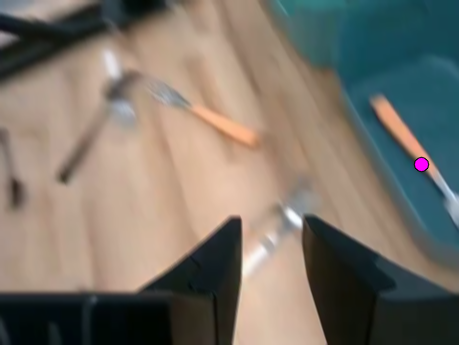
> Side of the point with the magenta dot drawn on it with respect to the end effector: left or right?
right
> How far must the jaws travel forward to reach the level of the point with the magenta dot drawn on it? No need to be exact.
23 cm
